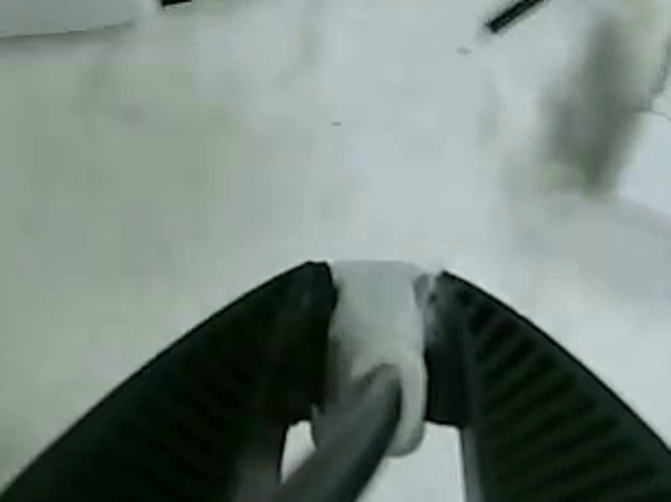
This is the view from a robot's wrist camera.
The estimated depth of point (x=342, y=186) from the camera is 8.9 inches.
Of the two, point (x=511, y=280) and point (x=614, y=481), the farther is point (x=511, y=280).
Measured from the camera, point (x=69, y=375) is 8.8 inches away.
